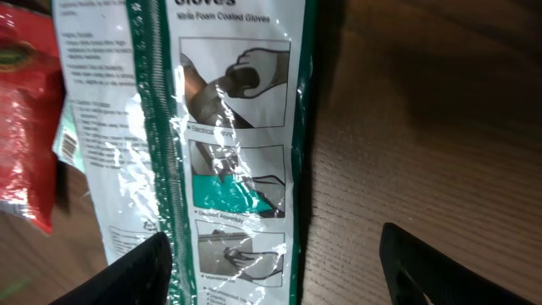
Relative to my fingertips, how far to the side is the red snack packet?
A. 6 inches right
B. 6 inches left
B
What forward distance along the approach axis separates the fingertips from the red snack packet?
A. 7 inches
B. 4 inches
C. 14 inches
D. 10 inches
B
